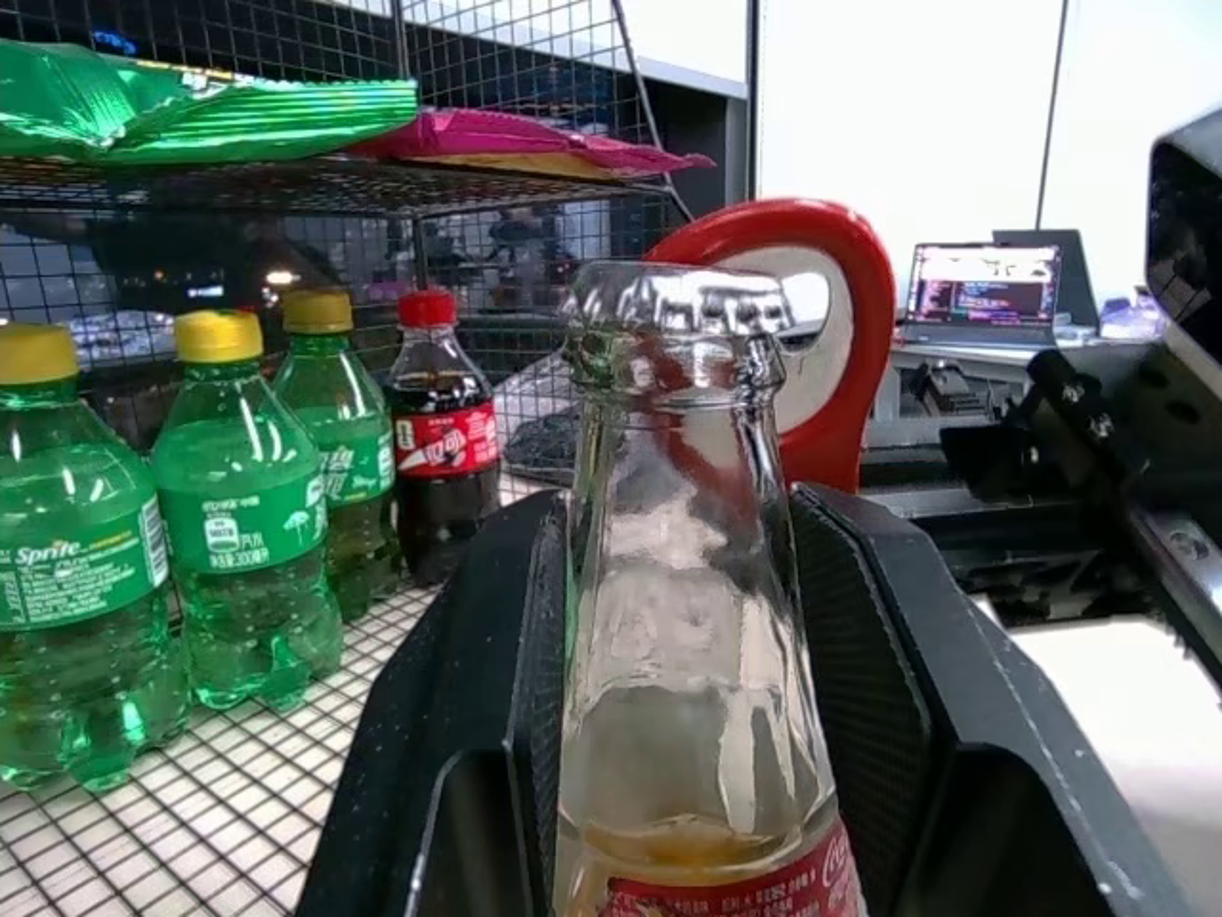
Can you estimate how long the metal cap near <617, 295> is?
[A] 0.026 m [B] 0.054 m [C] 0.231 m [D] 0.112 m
[A]
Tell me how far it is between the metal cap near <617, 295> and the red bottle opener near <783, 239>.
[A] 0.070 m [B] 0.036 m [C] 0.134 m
[B]
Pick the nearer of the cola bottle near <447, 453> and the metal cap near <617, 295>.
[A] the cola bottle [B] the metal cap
[B]
